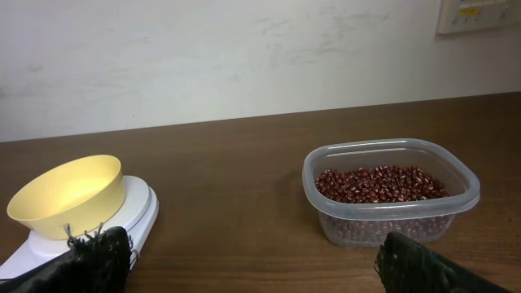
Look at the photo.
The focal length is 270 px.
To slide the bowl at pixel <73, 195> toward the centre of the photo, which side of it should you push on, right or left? left
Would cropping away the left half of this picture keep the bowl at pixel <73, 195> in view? no
